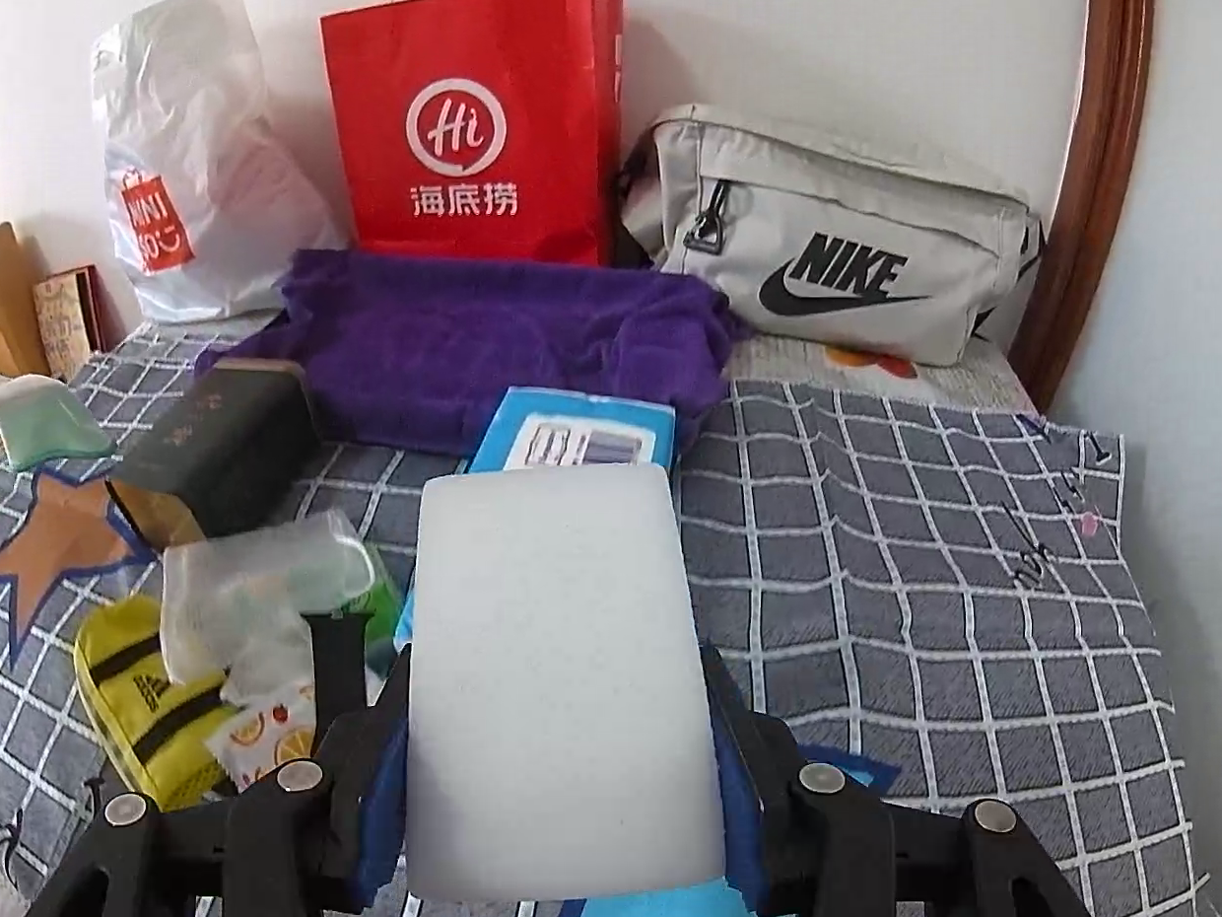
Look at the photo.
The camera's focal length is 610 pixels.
Of the white sponge block @ (560, 683) and the grey Nike pouch @ (836, 249), the lower depth value goes to the white sponge block.
Side to side, the width of the white sponge block @ (560, 683) is about 5.0 centimeters.
Weighing the blue tissue pack @ (579, 437) against the purple towel @ (491, 338) for camera distance, the nearer is the blue tissue pack.
